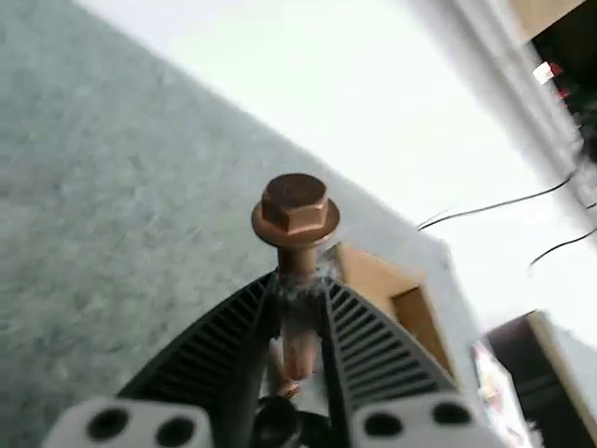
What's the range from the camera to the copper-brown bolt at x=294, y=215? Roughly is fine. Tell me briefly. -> Roughly 104 millimetres.
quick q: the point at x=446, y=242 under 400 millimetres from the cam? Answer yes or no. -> no
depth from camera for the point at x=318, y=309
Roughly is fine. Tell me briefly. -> I'd say 121 millimetres.
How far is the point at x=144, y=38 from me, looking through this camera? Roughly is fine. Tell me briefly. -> 403 millimetres or so.
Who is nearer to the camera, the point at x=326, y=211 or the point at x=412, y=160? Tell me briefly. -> The point at x=326, y=211 is closer to the camera.
